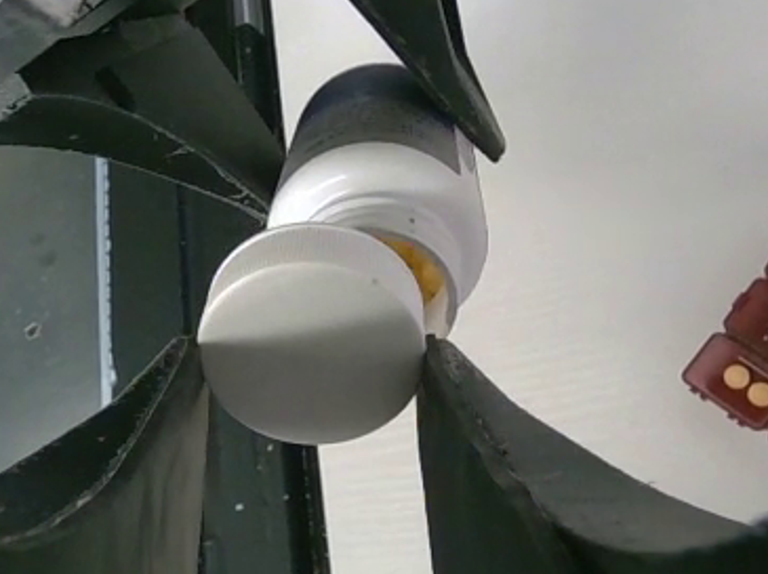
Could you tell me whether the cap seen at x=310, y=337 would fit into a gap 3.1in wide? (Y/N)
Y
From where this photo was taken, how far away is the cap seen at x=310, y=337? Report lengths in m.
The camera is 0.137m from the cap seen at x=310, y=337.
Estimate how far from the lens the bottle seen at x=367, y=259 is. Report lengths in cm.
The depth is 13.4cm.
